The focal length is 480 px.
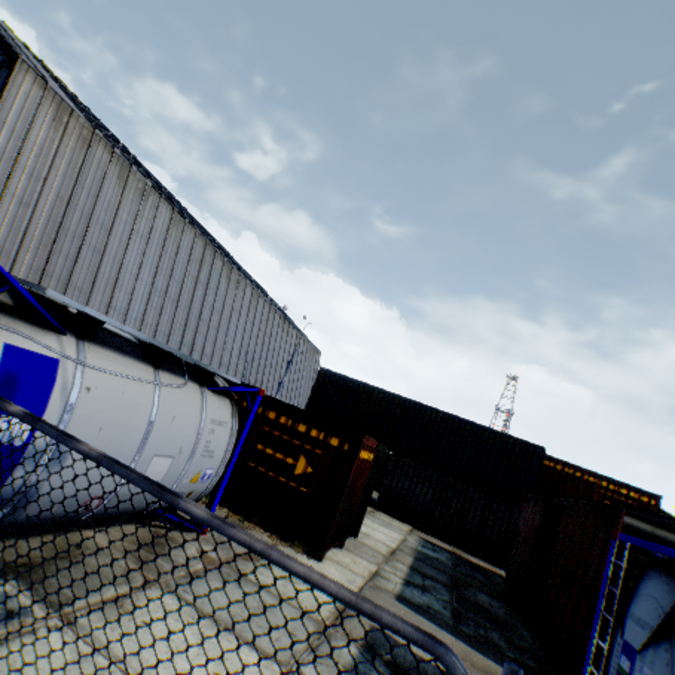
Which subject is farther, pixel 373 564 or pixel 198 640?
pixel 373 564

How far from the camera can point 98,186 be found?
21.4 m

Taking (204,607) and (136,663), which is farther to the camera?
(204,607)

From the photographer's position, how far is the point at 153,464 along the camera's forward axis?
7.17m

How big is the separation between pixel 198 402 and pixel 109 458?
577cm

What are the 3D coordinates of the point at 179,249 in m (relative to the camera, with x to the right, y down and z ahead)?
(-9.90, -5.52, 28.32)

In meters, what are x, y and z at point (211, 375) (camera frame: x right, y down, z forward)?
(-2.29, 0.66, 8.45)

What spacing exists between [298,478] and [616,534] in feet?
21.8

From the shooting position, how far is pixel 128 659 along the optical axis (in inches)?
189

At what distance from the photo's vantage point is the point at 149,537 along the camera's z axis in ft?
26.6

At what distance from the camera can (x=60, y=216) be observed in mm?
19436

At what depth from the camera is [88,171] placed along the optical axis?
2067 centimetres

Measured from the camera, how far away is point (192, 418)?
7.92 m

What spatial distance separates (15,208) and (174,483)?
15.6 metres

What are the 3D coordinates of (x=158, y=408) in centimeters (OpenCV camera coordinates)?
(-268, 103, 693)

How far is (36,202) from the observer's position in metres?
18.2

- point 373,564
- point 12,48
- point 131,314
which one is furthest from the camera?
point 131,314

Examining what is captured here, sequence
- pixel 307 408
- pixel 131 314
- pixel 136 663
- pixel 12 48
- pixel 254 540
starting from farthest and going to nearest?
pixel 307 408
pixel 131 314
pixel 12 48
pixel 136 663
pixel 254 540

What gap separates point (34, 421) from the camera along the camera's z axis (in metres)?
2.66

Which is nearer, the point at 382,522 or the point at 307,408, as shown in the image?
the point at 382,522

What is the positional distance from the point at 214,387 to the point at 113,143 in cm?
2158

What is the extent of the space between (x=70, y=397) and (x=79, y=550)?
2.60 metres

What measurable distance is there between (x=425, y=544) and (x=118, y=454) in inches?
699
